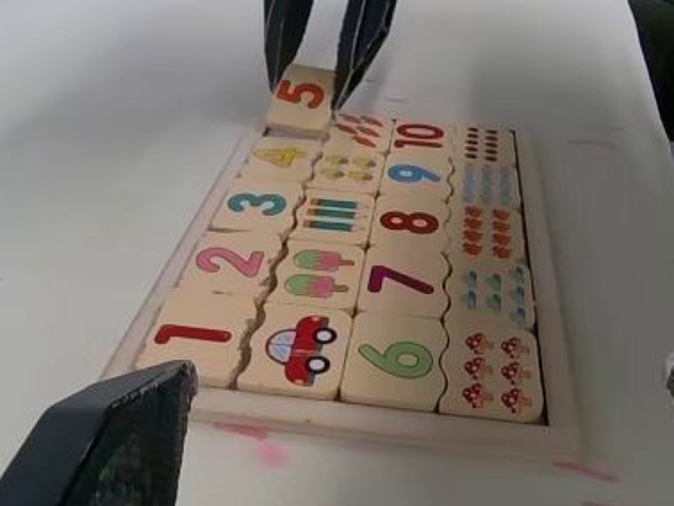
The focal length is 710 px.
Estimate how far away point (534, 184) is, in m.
0.296
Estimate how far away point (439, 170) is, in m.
0.296
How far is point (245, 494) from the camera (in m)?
0.168
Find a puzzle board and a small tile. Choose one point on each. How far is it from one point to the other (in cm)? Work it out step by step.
Puzzle board: pixel (357, 289), depth: about 22.9 cm
Small tile: pixel (393, 369), depth: about 20.0 cm
Offset across the image: about 2.6 cm
Depth offset = 22.9 - 20.0 = 2.9 cm
Total distance = sqrt(offset across the image^2 + depth offset^2) = sqrt(2.6^2 + 2.9^2) = 3.9 cm
